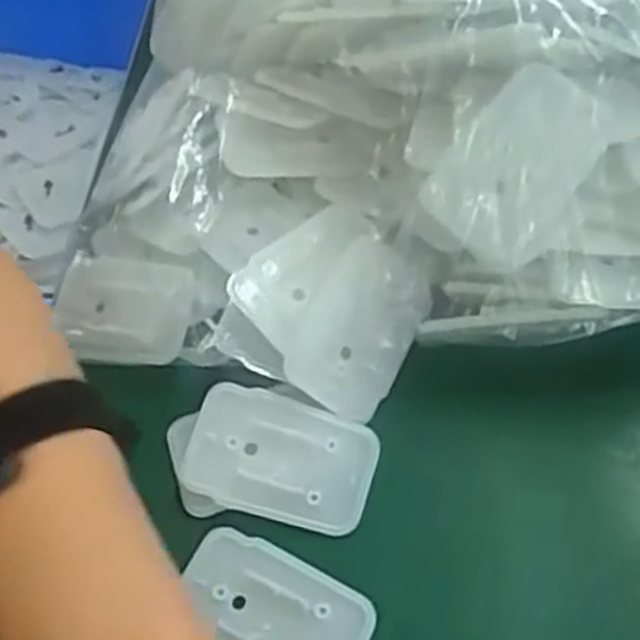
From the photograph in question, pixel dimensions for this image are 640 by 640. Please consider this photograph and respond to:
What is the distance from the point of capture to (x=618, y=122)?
1.056ft

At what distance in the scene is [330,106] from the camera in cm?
37.1

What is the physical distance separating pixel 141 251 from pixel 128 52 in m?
0.489

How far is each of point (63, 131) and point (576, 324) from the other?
0.510 metres

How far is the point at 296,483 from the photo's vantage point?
333 mm

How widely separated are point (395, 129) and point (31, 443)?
188 mm

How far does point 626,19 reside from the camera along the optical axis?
320 millimetres

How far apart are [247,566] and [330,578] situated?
30mm

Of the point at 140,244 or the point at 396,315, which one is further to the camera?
the point at 140,244

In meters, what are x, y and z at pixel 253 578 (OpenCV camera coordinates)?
(-0.024, 0.092, 0.321)

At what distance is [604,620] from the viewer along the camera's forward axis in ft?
0.984

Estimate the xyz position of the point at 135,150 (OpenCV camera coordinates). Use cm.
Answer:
(-8.2, -7.6, 39.5)

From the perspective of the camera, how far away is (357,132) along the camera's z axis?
0.380 metres

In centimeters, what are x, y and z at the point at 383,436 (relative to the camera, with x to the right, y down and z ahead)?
(2.4, 4.4, 34.0)

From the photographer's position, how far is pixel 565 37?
1.039 ft

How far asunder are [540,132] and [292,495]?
160mm

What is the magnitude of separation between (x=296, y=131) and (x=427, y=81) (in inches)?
2.36

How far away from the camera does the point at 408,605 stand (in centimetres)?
31.1

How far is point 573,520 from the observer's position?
319 mm
